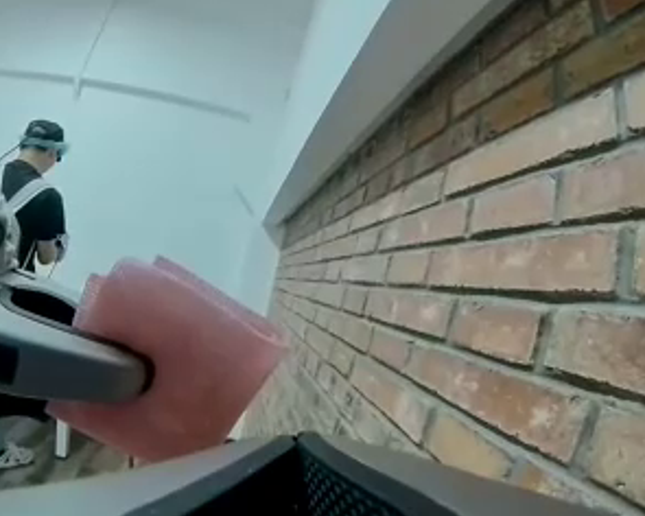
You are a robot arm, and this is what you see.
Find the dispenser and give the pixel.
I don't see the dispenser anywhere in the frame.
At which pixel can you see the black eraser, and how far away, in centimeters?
The camera can't see the black eraser from here.
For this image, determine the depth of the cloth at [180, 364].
About 15.4 centimeters.
